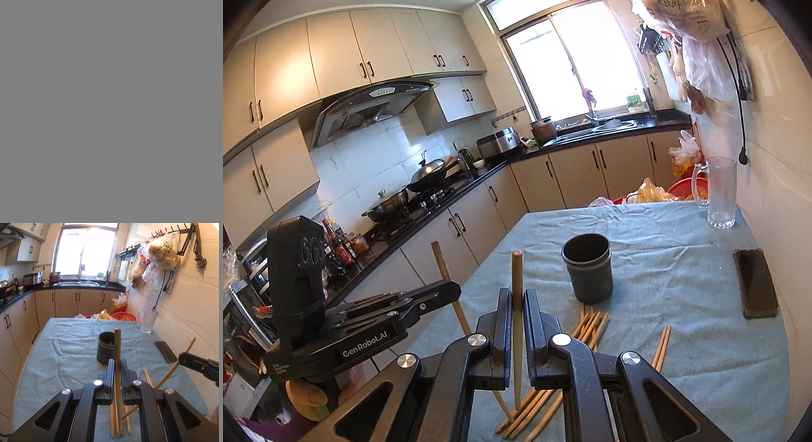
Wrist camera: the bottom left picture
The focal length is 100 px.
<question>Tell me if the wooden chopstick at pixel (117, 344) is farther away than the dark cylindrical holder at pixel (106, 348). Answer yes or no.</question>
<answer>no</answer>
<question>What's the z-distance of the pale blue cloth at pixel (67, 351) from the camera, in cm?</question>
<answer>40.2 cm</answer>
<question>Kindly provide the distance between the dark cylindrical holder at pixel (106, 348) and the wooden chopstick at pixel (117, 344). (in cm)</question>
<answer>23.1 cm</answer>
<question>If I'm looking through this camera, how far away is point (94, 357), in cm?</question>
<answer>40.1 cm</answer>
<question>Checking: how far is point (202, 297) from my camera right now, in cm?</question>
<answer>37.6 cm</answer>
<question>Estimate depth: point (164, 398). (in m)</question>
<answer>0.057 m</answer>
